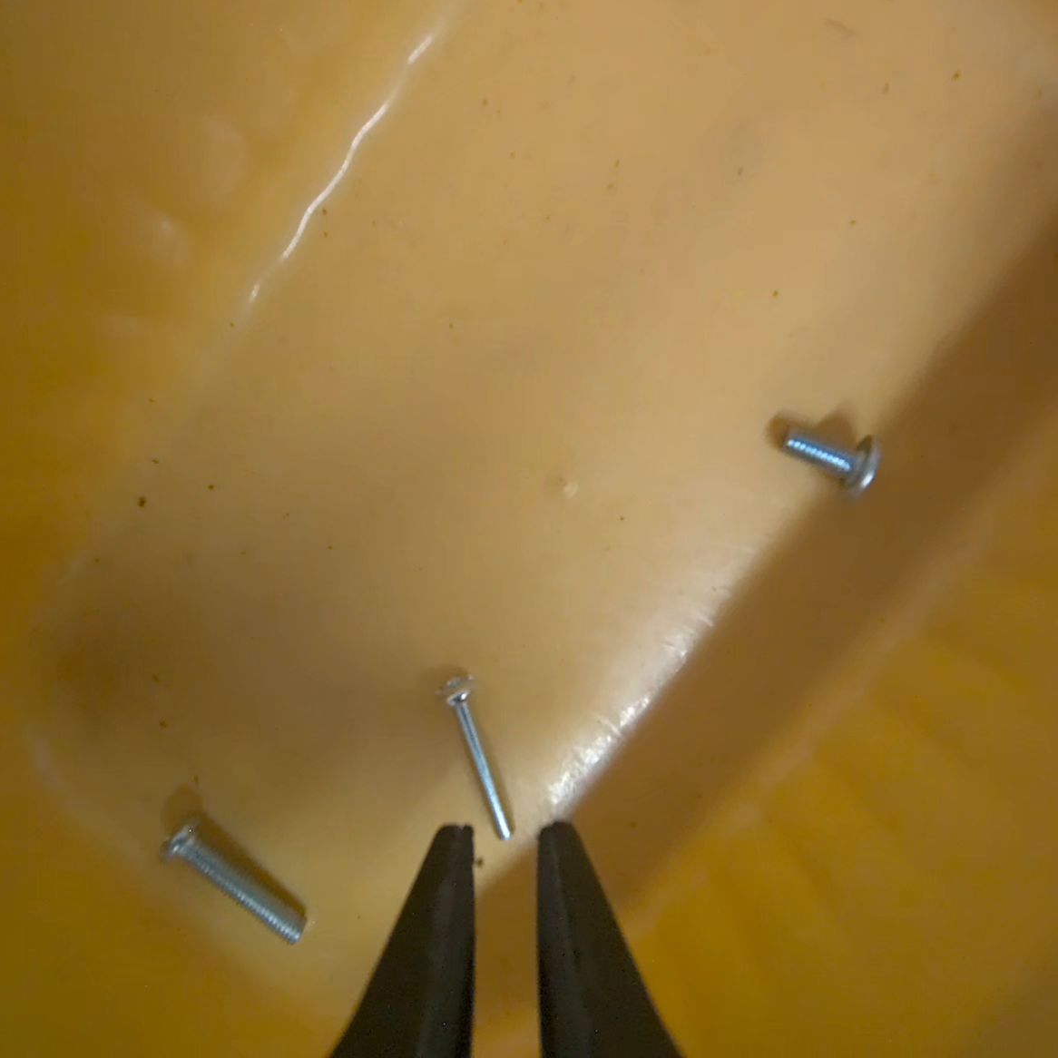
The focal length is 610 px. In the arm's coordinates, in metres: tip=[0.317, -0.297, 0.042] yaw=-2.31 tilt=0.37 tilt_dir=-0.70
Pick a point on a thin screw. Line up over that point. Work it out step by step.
Thin screw: pixel (475, 757)
Going straight down, the gripper lands at: (517, 751)
Error right in the image ≈ -0.008 m
Error up in the image ≈ 0.000 m
Image right, in the arm's axes = (cos(yaw), sin(yaw)) = (cos(-2.31), sin(-2.31)) = (-0.674, -0.739)
Image up, in the arm's axes = (-sin(yaw), cos(yaw)) = (0.739, -0.674)
Move = error right * image right + error up * image up = -0.008 * (-0.674, -0.739) + 0.000 * (0.739, -0.674) = (0.005, 0.006) m
Target = tip + move = (0.317, -0.297) + (0.005, 0.006) = (0.322, -0.291) m
Length of the move = sqrt(0.005^2 + 0.006^2) = 0.008 m
Lined up to begin with (within 0.02 m)? 0.008 < 0.02, so yes
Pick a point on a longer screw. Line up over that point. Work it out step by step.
Longer screw: pixel (234, 879)
Going straight down, the gripper lands at: (517, 751)
Error right in the image ≈ -0.058 m
Error up in the image ≈ -0.023 m
Image right, in the arm's axes = (cos(yaw), sin(yaw)) = (cos(-2.31), sin(-2.31)) = (-0.674, -0.739)
Image up, in the arm's axes = (-sin(yaw), cos(yaw)) = (0.739, -0.674)
Move = error right * image right + error up * image up = -0.058 * (-0.674, -0.739) + (-0.023) * (0.739, -0.674) = (0.022, 0.058) m
Target = tip + move = (0.317, -0.297) + (0.022, 0.058) = (0.339, -0.239) m
Length of the move = sqrt(0.022^2 + 0.058^2) = 0.062 m
Lined up to begin with (within 0.02 m)? 0.062 >= 0.02, so no
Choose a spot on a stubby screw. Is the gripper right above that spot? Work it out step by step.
Stubby screw: pixel (833, 455)
Going straight down, the gripper lands at: (517, 751)
Error right in the image ≈ 0.061 m
Error up in the image ≈ 0.057 m
Image right, in the arm's axes = (cos(yaw), sin(yaw)) = (cos(-2.31), sin(-2.31)) = (-0.674, -0.739)
Image up, in the arm's axes = (-sin(yaw), cos(yaw)) = (0.739, -0.674)
Move = error right * image right + error up * image up = 0.061 * (-0.674, -0.739) + 0.057 * (0.739, -0.674) = (0.001, -0.083) m
Target = tip + move = (0.317, -0.297) + (0.001, -0.083) = (0.318, -0.380) m
Length of the move = sqrt(0.001^2 + (-0.083)^2) = 0.083 m
Lined up (within 0.02 m)? 0.083 >= 0.02, so no
